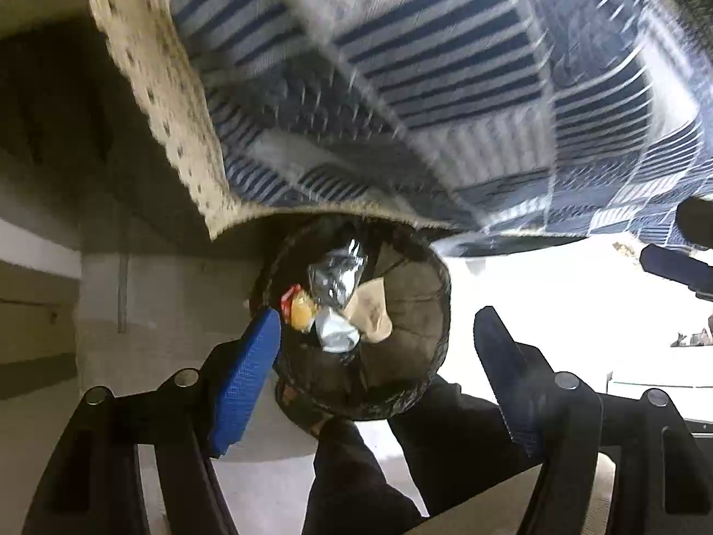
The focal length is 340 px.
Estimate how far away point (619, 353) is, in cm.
123.5
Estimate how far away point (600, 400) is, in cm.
6.2
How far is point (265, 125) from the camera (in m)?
0.205
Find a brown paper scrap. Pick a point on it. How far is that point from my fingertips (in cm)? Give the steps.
Where the fingertips would meet: pixel (378, 314), depth ≈ 13.1 cm
Brown paper scrap: pixel (371, 309), depth ≈ 46.3 cm
Ahead = object depth − fingertip depth = 46.3 − 13.1 = 33.2 cm
Right of the fingertips ≈ -1.0 cm
Down from the fingertips ≈ 8.1 cm
Straight-line distance = √(ahead² + right² + down²) = √(33.2² + (-1.0)² + 8.1²) = 34.2 cm
